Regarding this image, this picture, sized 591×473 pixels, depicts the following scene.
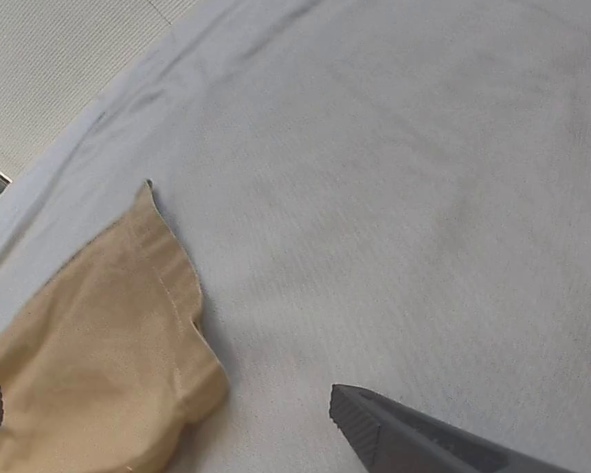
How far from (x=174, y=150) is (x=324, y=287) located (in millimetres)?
230

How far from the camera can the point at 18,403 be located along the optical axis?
0.175 m

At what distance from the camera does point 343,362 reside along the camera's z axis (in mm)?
129

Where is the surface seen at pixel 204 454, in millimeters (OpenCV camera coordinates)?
(-31, 90, 131)

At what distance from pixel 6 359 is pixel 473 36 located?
15.19 inches

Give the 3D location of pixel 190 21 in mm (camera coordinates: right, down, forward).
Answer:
(-196, -460, 662)

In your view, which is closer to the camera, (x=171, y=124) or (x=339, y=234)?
(x=339, y=234)

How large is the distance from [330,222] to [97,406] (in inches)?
6.04

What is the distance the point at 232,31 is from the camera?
43.7 centimetres

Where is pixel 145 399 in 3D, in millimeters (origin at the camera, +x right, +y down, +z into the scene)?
(-68, 81, 154)

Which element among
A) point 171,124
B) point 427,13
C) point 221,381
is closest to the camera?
point 221,381

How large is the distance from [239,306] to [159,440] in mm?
70

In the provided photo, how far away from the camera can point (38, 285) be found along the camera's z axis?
312mm

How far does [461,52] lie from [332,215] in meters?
0.120

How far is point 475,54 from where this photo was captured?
18.1 cm

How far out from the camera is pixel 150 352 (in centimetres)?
17.0

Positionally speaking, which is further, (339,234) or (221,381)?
(339,234)

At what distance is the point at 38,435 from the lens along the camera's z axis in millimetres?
164

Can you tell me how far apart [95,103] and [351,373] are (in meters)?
0.904

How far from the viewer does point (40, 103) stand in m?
0.928

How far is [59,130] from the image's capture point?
1.005 m

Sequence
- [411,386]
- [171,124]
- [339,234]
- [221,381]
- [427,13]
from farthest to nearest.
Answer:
[171,124] > [427,13] > [339,234] > [221,381] > [411,386]
